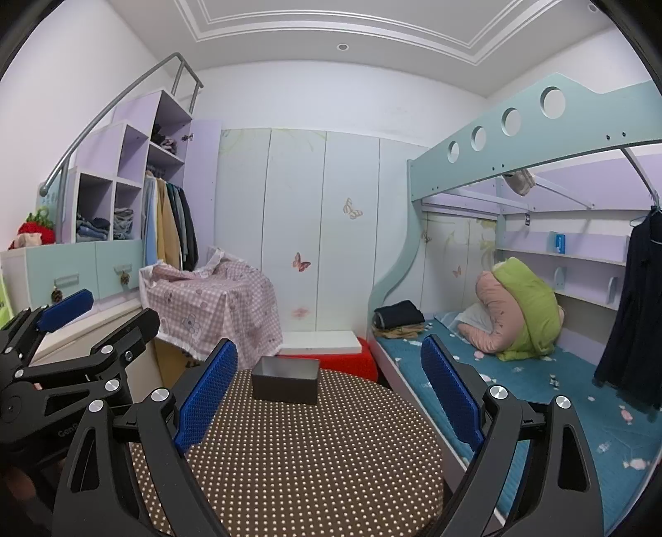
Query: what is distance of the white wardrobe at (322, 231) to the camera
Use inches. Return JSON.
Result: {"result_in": 70}
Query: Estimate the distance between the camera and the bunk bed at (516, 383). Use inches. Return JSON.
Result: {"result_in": 35}
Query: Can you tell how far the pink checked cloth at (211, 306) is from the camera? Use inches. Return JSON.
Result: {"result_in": 39}
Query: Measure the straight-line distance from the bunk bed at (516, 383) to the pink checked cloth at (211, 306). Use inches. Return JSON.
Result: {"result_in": 57}
